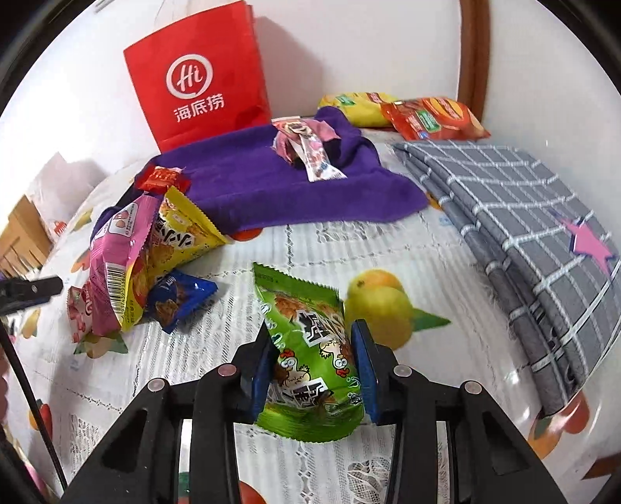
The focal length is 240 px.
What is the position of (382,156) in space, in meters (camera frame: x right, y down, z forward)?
(0.095, -0.128, 0.294)

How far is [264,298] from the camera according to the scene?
0.096 meters

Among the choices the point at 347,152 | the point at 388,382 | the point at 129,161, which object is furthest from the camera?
the point at 129,161

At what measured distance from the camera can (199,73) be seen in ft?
0.914

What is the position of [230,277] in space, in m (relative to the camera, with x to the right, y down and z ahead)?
(-0.064, 0.020, 0.182)

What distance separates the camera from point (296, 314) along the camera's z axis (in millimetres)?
97

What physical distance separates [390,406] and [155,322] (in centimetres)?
17.9

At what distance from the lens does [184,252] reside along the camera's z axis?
178 millimetres

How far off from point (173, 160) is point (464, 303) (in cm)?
43.4

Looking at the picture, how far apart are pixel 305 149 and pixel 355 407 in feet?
0.733

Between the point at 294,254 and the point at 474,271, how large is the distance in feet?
0.482

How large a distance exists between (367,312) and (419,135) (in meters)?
0.280

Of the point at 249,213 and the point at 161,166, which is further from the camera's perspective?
the point at 161,166

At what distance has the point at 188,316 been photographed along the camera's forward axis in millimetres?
160

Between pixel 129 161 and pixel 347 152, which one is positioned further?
pixel 129 161

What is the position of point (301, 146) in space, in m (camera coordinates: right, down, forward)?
(-0.010, -0.113, 0.240)

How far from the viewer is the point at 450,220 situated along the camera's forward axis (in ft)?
0.655

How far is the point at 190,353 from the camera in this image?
138mm

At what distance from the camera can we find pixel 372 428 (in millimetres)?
99

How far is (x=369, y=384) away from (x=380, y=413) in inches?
0.55

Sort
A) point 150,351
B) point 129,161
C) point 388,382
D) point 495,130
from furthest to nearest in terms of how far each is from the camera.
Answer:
point 129,161
point 495,130
point 150,351
point 388,382

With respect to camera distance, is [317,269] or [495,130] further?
[495,130]

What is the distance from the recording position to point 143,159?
46.0 cm
